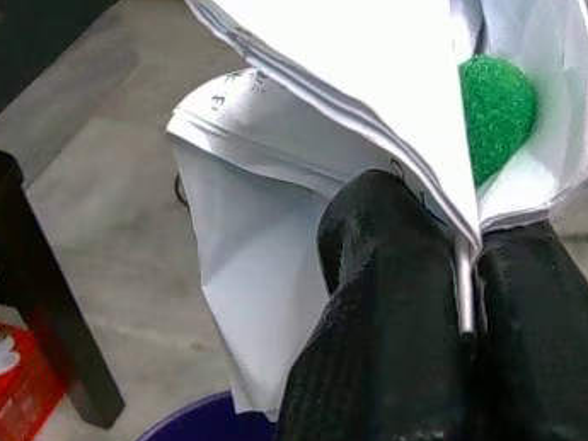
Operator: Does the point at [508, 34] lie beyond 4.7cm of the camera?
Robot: Yes
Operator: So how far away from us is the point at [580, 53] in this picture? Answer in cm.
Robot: About 9.1cm
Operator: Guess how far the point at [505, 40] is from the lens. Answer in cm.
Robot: About 10.7cm
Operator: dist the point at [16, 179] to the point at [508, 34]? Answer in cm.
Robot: About 57.0cm
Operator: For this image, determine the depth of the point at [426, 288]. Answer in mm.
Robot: About 65mm
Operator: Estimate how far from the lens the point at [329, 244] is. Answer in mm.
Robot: About 91mm
